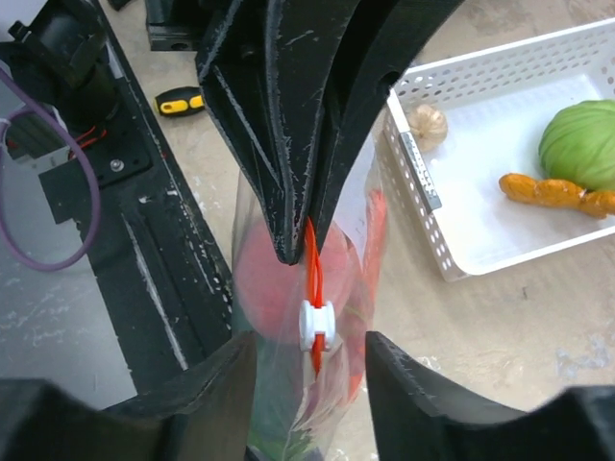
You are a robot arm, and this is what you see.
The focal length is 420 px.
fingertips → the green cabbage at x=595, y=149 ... 37.3cm
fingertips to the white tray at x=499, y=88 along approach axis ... 38.2cm
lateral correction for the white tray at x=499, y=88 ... right 21.9cm
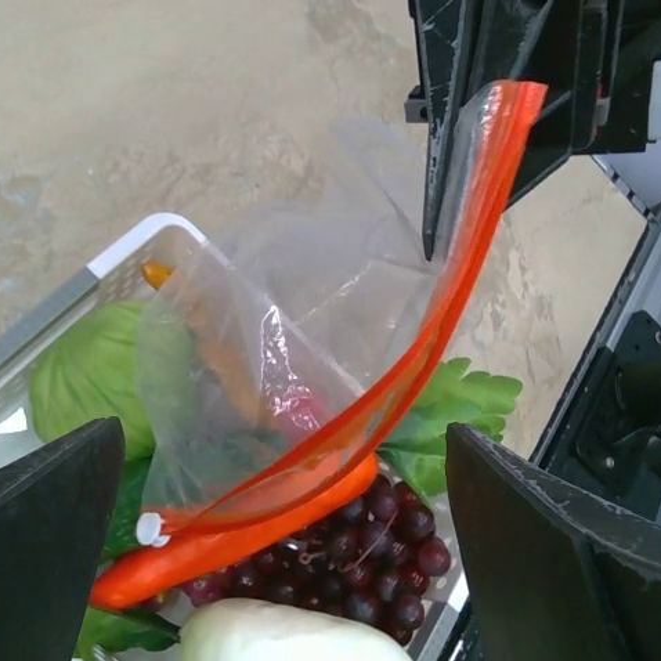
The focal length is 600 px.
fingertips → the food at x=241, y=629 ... 20.7cm
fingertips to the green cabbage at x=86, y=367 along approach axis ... 11.2cm
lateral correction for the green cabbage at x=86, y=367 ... left 11.0cm
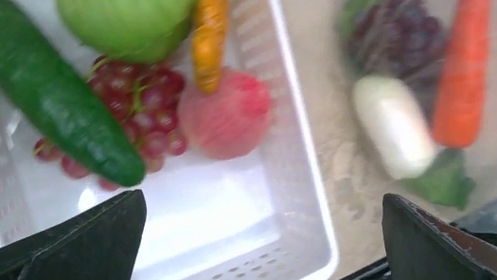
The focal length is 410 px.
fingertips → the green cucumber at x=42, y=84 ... 18.2cm
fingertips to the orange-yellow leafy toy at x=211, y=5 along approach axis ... 15.4cm
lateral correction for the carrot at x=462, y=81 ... right 16.3cm
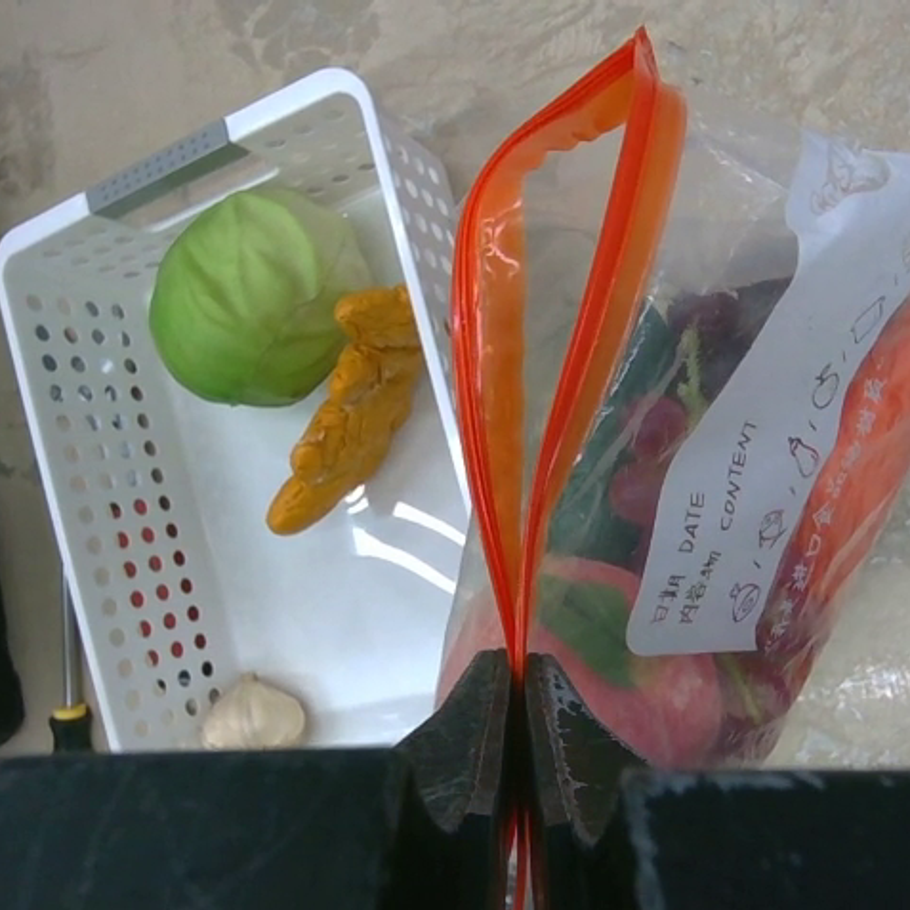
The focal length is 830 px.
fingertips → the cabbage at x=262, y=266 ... 24.1cm
